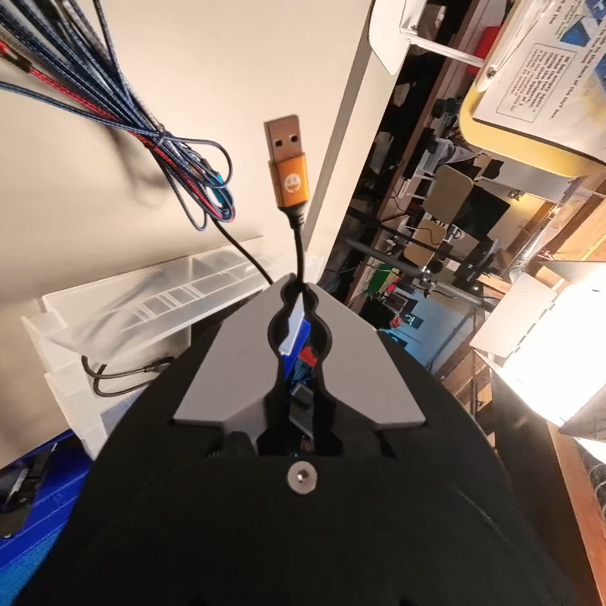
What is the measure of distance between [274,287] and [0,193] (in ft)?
0.59

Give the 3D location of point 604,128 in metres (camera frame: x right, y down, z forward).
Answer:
(0.424, -0.245, 0.357)

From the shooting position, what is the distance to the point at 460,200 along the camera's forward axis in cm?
153.3

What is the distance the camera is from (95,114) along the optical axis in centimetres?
15.7

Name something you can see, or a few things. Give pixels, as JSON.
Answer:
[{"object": "thin black cable", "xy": [297, 249]}]

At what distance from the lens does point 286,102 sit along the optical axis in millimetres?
296

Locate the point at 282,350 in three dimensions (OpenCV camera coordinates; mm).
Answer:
(-40, 90, 481)

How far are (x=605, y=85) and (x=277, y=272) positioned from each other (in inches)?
19.87

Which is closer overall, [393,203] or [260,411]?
[260,411]

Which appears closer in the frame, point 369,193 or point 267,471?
point 267,471

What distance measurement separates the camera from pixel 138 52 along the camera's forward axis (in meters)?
0.17

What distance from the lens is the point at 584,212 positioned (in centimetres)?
457.1

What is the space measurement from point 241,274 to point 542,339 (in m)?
0.55

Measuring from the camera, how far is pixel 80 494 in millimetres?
51

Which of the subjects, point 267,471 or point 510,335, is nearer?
point 267,471

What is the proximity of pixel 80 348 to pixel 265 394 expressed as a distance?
0.510 ft

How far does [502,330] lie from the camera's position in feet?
1.73

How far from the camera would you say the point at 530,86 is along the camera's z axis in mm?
363
